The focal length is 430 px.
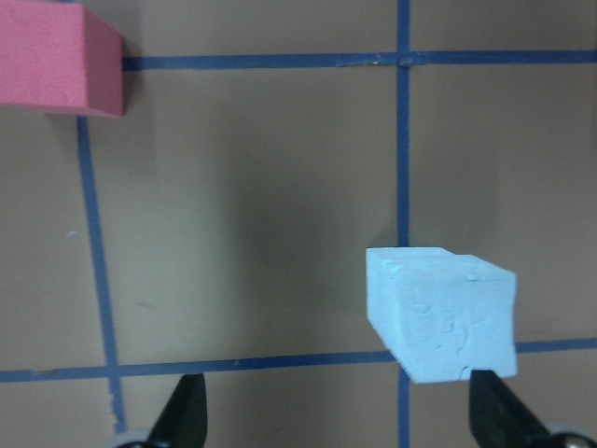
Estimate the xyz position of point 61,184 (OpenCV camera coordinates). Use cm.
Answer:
(-19.7, -3.4, 35.5)

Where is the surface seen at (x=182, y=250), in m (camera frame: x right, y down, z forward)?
(-0.101, 0.021, 0.367)

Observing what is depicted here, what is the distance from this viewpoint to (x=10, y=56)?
0.897ft

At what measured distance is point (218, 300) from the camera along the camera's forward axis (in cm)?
37.5

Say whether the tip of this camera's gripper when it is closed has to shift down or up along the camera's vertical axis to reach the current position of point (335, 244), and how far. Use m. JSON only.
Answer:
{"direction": "up", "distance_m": 0.042}

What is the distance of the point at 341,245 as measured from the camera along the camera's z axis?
1.223 feet

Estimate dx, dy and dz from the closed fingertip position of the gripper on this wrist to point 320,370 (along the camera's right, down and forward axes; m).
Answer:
(0.005, 0.072, 0.229)

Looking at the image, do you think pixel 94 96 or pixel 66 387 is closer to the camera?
pixel 94 96

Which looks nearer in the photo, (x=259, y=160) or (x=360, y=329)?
(x=259, y=160)

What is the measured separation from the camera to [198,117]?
0.35 meters

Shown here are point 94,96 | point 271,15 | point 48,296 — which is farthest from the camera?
point 48,296

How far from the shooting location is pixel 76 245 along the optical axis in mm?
363

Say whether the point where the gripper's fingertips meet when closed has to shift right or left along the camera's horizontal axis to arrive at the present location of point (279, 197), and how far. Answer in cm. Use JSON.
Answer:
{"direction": "left", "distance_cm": 3.1}

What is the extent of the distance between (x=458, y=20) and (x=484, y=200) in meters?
0.15

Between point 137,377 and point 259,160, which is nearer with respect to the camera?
point 259,160

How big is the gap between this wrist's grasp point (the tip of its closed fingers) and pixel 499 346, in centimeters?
16.0

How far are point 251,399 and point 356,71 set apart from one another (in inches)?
11.72

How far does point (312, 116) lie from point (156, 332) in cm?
22.9

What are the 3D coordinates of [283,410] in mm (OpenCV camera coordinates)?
(-16, 167, 393)

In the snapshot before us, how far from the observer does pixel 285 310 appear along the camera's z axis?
1.245 ft

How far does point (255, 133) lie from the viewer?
355 mm

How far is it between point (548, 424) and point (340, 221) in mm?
281

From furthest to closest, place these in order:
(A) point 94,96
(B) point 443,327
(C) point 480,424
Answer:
(A) point 94,96 → (B) point 443,327 → (C) point 480,424

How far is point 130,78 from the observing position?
1.126 ft

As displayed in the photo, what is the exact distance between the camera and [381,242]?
0.37 m

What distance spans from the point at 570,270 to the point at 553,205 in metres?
0.06

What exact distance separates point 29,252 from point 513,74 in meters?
0.43
